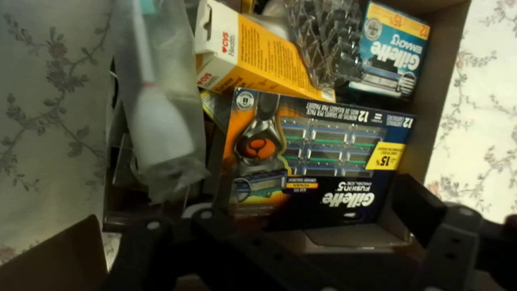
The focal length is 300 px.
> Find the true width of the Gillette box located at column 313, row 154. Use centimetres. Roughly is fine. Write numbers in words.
Thirteen centimetres
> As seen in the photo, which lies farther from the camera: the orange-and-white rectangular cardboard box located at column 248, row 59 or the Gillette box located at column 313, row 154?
The Gillette box
